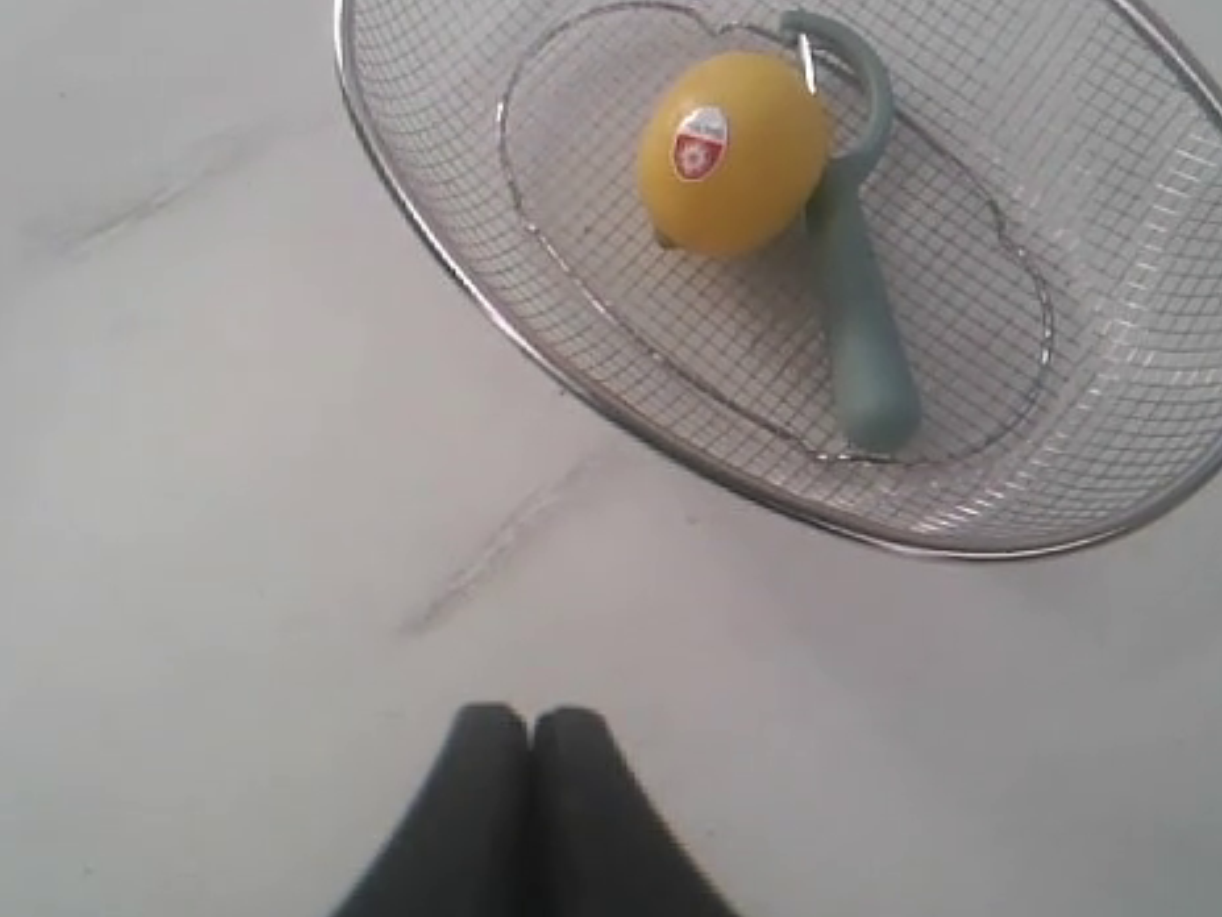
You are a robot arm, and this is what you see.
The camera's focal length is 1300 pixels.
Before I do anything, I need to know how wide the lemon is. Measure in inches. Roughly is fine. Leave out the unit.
2
